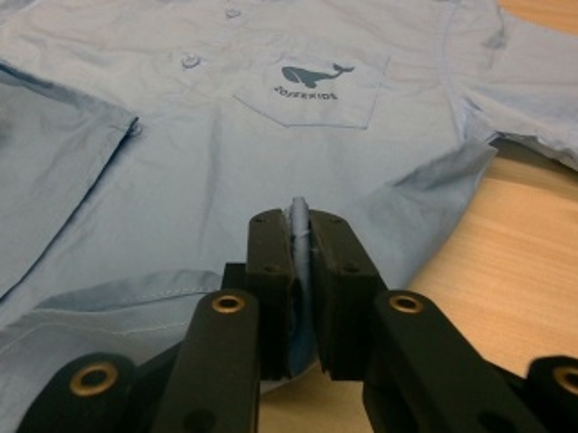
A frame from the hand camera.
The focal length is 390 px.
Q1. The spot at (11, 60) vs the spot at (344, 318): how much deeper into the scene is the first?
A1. 7.7 inches

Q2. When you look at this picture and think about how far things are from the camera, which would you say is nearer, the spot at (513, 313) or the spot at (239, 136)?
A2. the spot at (513, 313)

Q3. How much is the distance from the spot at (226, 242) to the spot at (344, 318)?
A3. 4.5 inches

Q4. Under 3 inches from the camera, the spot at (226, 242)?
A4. no

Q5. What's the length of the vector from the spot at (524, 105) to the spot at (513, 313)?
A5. 5.6 inches

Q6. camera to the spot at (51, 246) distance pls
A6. 7.0 inches

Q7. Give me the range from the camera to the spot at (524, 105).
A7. 9.7 inches

